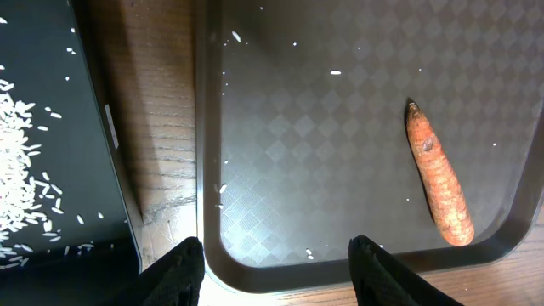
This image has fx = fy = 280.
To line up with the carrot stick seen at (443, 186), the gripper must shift right.
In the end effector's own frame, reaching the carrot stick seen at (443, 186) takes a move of 12.8 cm right, 4.2 cm down and 10.5 cm forward.
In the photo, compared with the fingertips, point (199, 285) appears lower.
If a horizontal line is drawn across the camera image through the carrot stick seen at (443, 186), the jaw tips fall below it.
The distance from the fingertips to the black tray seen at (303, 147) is 10.7 cm.
